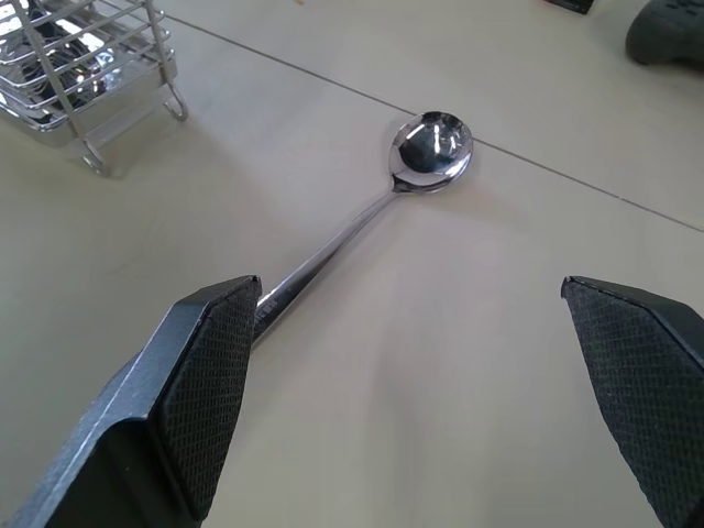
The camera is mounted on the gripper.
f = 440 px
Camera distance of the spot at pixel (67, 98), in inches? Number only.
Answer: 7.4
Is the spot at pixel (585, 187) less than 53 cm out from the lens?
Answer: Yes
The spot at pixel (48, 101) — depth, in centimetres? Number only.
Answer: 19.0
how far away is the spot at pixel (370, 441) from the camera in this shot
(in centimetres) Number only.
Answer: 16.4
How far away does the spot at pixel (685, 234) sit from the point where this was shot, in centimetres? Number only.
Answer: 25.1
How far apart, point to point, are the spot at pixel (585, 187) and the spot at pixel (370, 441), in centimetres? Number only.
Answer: 20.0
